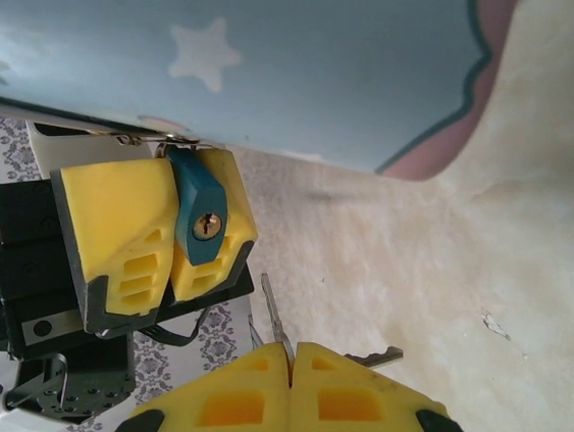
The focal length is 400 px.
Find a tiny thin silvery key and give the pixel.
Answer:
(274, 315)

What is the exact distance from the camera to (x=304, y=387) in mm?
71

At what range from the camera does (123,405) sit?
733 mm

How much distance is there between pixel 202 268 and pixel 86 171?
0.050 meters

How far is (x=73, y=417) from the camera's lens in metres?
0.282

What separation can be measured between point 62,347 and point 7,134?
678 millimetres

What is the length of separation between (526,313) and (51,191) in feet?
0.587

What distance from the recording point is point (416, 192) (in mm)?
170

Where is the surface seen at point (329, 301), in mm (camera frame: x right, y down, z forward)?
(33, 65, 306)

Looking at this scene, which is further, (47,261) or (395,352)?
(395,352)

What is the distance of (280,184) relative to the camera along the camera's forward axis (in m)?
0.388

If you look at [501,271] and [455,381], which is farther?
[455,381]

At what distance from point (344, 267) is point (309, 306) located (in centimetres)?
11.2

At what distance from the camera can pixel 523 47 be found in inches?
4.25

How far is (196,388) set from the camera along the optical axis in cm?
7.1

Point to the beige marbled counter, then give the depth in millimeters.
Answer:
(453, 272), 154 millimeters

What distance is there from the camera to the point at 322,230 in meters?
0.294

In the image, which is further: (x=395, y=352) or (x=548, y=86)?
(x=395, y=352)

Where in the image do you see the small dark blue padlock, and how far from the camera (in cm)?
[203,214], 11.5 cm

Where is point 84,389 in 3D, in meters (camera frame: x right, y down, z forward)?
(-0.130, 0.111, 0.257)
